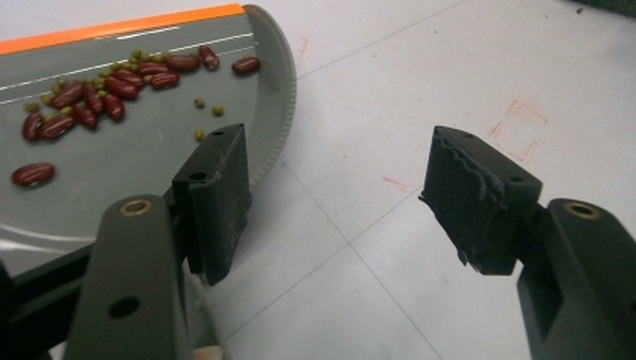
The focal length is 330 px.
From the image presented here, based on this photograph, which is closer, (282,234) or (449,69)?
(282,234)

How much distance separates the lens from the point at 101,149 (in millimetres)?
152

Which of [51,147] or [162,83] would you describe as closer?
[51,147]

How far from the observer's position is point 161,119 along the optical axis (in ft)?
0.538

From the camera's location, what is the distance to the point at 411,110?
19.2 centimetres

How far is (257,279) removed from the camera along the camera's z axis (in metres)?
0.136

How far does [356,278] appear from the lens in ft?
0.468

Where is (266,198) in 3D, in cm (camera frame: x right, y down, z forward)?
(-2.4, 0.9, 15.3)

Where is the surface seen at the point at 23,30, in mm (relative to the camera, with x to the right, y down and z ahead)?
(-159, -81, 175)

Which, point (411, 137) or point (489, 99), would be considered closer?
point (411, 137)

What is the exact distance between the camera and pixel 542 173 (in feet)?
0.608

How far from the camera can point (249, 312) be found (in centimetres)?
13.0

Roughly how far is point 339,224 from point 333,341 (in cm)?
5.0

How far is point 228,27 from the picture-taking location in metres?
0.199

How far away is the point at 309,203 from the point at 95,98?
117 millimetres

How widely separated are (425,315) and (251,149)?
4.39 inches

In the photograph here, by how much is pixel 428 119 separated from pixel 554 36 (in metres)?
0.150

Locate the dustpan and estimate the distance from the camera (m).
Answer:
(150,150), 0.156 m
